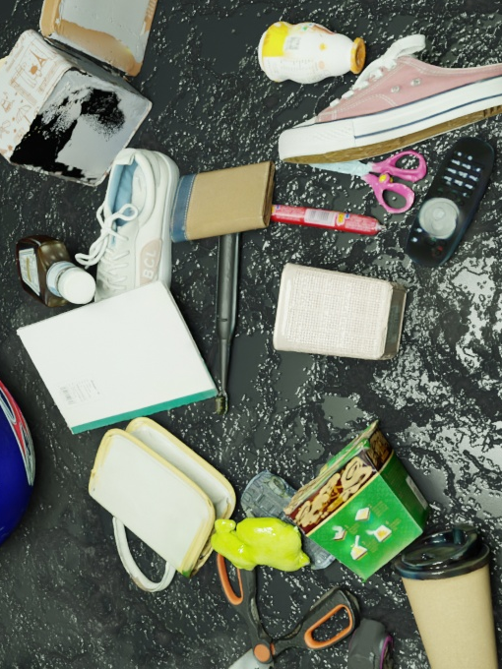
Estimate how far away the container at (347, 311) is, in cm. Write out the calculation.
Edges: (277, 306), (402, 324)
Physical size across the view ~ 12.9 cm
Size in pixels = sqrt((402 - 277)**2 + (324 - 306)**2) = 126 px
Focal length ~ 900 px
Depth = focal length * physical size / size in pixels = 900 * 12.9 / 126 = 92.1 cm
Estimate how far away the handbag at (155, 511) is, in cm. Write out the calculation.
Edges: (127, 423), (200, 568)
Physical size across the view ~ 18.6 cm
Size in pixels = sqrt((200 - 127)**2 + (568 - 423)**2) = 162 px
Depth = focal length * physical size / size in pixels = 900 * 18.6 / 162 = 103.3 cm
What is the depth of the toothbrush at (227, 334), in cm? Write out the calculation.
Edges: (229, 234), (222, 413)
Physical size across the view ~ 20.2 cm
Size in pixels = sqrt((229 - 222)**2 + (413 - 234)**2) = 179 px
Depth = focal length * physical size / size in pixels = 900 * 20.2 / 179 = 101.6 cm
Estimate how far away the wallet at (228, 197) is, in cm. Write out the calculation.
Edges: (173, 211), (272, 193)
Physical size across the view ~ 11.2 cm
Size in pixels = sqrt((272 - 173)**2 + (211 - 193)**2) = 101 px
Depth = focal length * physical size / size in pixels = 900 * 11.2 / 101 = 99.8 cm
